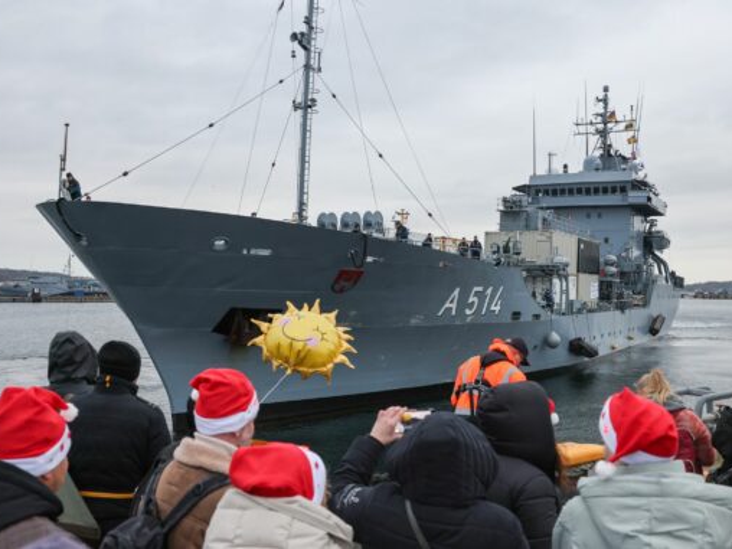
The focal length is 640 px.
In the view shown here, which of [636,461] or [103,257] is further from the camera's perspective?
[103,257]

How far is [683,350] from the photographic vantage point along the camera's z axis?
3175cm

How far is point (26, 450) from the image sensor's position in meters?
1.94

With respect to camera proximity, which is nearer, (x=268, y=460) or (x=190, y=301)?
(x=268, y=460)

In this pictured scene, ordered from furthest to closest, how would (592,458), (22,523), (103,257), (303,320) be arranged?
(103,257) > (303,320) > (592,458) > (22,523)

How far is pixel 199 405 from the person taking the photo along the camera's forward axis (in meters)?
2.40

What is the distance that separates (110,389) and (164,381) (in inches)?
330

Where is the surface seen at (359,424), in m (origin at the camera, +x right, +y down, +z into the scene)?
(-0.12, 3.05, 12.94)

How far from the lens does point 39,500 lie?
5.88 feet

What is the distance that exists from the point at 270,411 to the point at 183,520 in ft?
33.9

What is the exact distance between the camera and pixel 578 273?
70.4 ft

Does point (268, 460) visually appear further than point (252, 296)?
No

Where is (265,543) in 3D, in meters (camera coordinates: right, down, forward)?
(-0.27, 0.72, 1.73)

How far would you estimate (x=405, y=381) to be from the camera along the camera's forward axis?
13.9 m

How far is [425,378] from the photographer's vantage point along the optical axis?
14.3 metres

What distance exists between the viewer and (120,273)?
10350 millimetres

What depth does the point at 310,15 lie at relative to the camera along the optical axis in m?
12.8

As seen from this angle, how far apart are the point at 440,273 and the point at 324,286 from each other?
9.45 feet

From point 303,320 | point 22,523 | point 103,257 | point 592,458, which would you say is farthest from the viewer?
point 103,257

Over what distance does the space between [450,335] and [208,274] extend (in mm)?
6051

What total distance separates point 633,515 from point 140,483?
2267 mm

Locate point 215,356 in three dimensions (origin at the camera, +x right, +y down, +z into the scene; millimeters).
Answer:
(-2691, 1475, 11556)

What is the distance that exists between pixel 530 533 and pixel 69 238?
9685 mm
